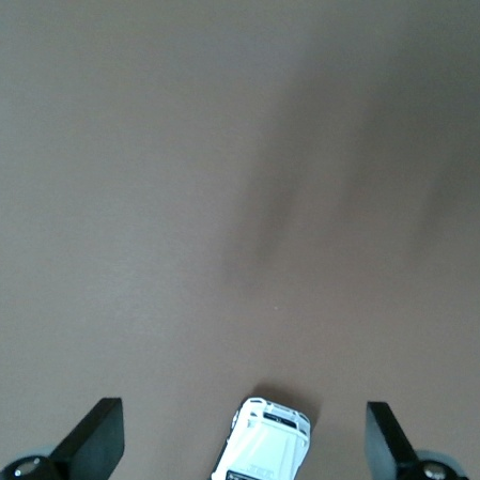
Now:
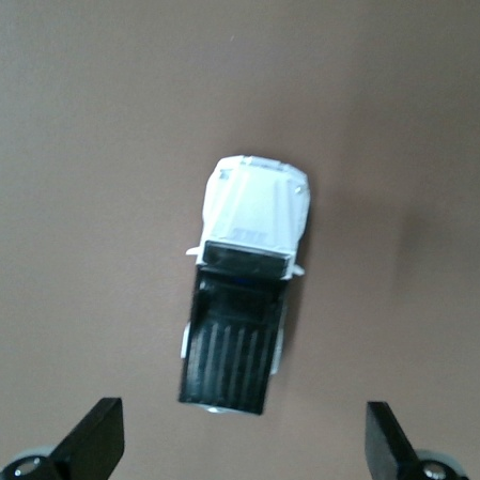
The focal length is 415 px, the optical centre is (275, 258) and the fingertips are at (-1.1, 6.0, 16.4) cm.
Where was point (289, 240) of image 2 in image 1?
[288, 477]
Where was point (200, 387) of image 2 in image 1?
out of view
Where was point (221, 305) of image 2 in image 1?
out of view
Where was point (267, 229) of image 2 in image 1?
[274, 468]
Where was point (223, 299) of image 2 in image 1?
out of view
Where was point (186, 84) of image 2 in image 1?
[233, 334]
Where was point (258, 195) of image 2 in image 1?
[272, 445]
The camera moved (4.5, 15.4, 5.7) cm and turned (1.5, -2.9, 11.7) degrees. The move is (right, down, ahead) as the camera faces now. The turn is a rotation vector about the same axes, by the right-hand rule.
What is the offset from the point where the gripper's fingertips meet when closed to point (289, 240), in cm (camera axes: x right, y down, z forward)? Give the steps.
In image 1: (288, 477)
Lens distortion: small
Without the rotation = (288, 477) rotated by (-1.5, 2.9, -11.7) degrees = (355, 483)
Disparity in y = 483 − 240 = 243 px
Pixels from centre = 483 − 258 = 225 px
Depth = (focal length × move down − pixels from centre × move ahead) / disparity = (415 × 15.4 − 225 × 5.7) / 243 = (6391 − 1282.5) / 243 = 5108.5 / 243 = 21.0 cm
Right of the camera = (x − centre x) × depth / focal length = (289 − 275) × 21.0 / 415 = 0.7 cm
Down from the camera = (y − centre y) × depth / focal length = (240 − 258) × 21.0 / 415 = -0.9 cm
Offset = (right, down, depth) − fingertips = (0.7, -0.9, 21.0) − (-1.1, 6.0, 16.4) = (1.8, -6.9, 4.6) cm
Is that point where the fingertips would close? no
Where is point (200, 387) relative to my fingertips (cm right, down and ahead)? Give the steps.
In image 1: out of view, so can't triangulate
Depth ≈ 20.7 cm
Right of the camera = (x − centre x) × depth / focal length = (200 − 275) × 20.7 / 415 = -3.7 cm
Down from the camera = (y − centre y) × depth / focal length = (387 − 258) × 20.7 / 415 = 6.4 cm
Offset = (right, down, depth) − fingertips = (-3.7, 6.4, 20.7) − (-1.1, 6.0, 16.4) = (-2.6, 0.4, 4.3) cm
Is that point where the fingertips would close? no
